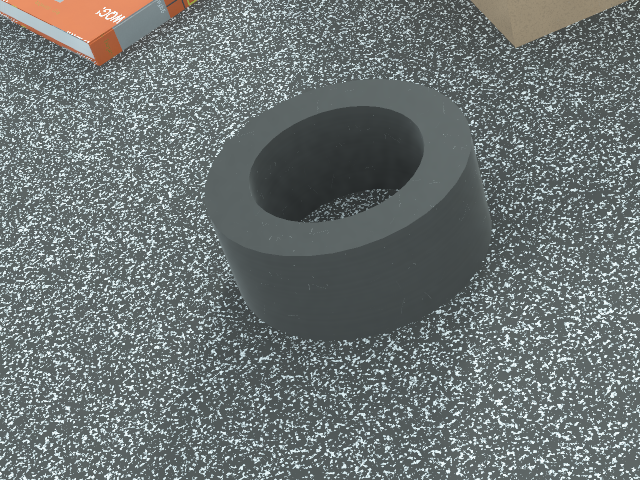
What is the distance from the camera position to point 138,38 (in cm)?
77.8

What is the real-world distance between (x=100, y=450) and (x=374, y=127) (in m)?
0.183

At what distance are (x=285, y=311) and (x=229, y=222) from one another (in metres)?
0.043

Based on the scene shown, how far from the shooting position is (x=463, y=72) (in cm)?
67.0

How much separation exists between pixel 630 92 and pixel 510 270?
0.125 m

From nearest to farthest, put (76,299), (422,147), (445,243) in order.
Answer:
1. (445,243)
2. (422,147)
3. (76,299)

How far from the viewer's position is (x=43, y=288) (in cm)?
62.8

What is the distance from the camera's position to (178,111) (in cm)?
71.1

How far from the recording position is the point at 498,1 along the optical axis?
67.0cm

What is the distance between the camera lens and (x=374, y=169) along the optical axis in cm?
61.1

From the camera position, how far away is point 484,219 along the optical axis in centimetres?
56.3

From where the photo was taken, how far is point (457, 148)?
0.547 meters

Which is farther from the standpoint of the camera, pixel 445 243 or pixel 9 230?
pixel 9 230

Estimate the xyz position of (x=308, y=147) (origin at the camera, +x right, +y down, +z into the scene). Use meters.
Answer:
(-0.005, -0.041, 0.600)

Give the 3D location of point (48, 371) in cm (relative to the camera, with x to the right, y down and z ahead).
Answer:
(-11.8, 5.7, 58.3)

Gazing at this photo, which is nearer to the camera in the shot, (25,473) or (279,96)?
(25,473)

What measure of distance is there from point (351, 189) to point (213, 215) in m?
0.088

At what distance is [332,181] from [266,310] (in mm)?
83

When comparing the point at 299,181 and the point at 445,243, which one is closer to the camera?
the point at 445,243

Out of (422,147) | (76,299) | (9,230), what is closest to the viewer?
(422,147)

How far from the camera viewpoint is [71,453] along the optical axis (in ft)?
1.780

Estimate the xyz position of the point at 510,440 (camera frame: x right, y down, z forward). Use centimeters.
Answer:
(7.0, 7.3, 48.9)

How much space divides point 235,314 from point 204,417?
5.8cm
